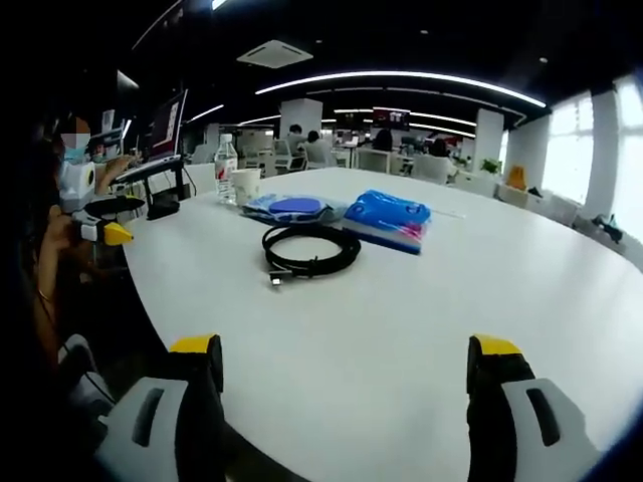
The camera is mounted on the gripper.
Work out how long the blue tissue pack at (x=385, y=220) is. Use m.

0.12 m

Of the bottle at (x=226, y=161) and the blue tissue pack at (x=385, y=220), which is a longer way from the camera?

the bottle

